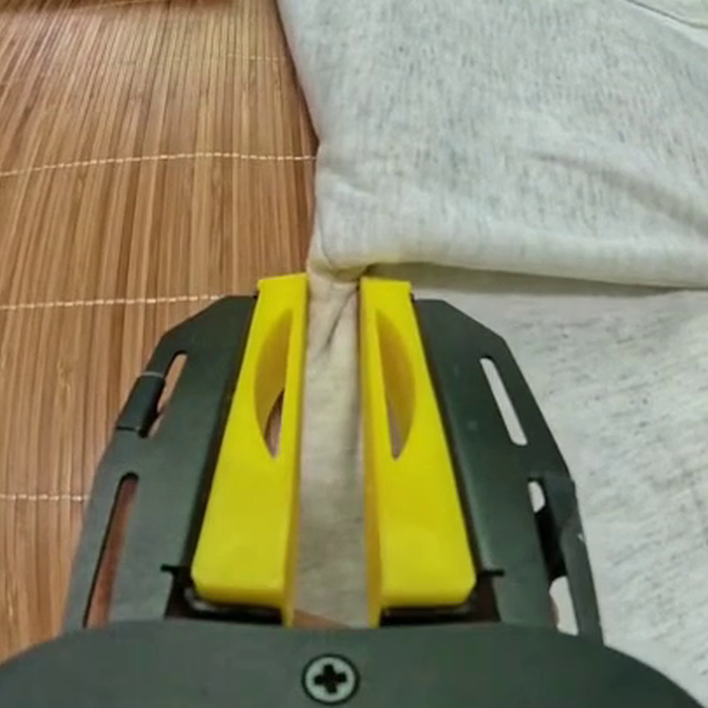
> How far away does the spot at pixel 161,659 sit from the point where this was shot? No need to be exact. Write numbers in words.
two inches
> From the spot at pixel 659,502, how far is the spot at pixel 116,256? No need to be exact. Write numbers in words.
eleven inches
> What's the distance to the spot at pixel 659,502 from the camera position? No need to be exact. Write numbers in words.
eight inches
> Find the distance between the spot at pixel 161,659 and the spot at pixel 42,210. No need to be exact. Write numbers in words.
nine inches
